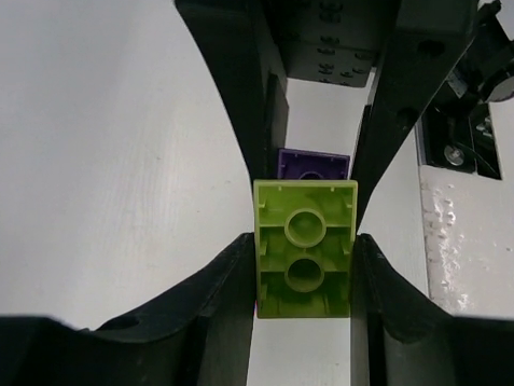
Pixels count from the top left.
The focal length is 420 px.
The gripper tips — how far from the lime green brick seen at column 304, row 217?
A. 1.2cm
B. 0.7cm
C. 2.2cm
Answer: C.
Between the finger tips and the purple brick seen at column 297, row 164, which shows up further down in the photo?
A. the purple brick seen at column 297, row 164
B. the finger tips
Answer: B.
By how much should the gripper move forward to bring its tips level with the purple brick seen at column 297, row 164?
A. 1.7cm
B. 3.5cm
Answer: B.
